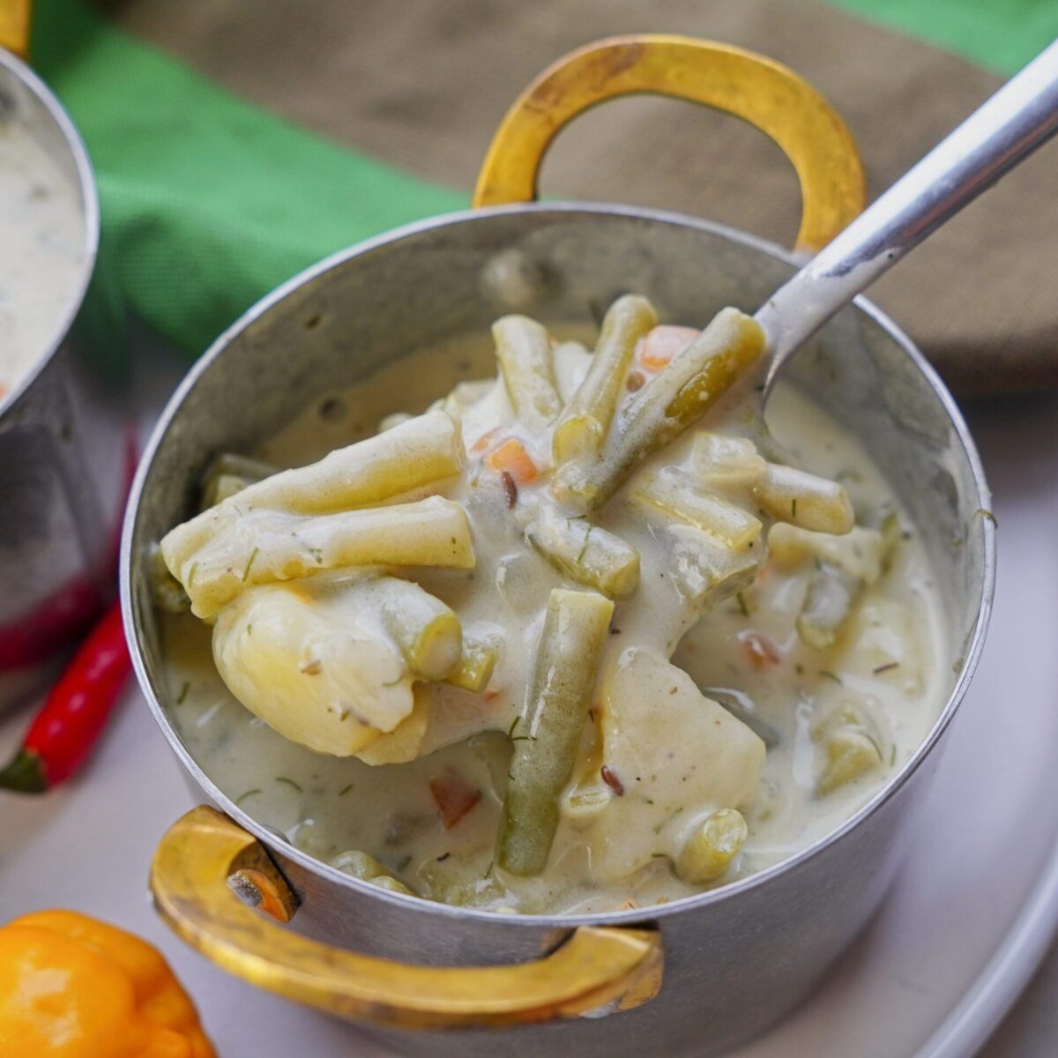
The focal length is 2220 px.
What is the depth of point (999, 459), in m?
0.38
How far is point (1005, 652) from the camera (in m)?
0.36
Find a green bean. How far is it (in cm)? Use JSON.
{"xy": [316, 546], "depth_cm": 29.4}
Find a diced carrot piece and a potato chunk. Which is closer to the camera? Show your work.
Diced carrot piece: at (665, 345), depth ≈ 32.9 cm
Potato chunk: at (663, 763), depth ≈ 29.7 cm
Comparison: 29.7 < 32.9
Answer: potato chunk
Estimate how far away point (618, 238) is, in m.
0.36
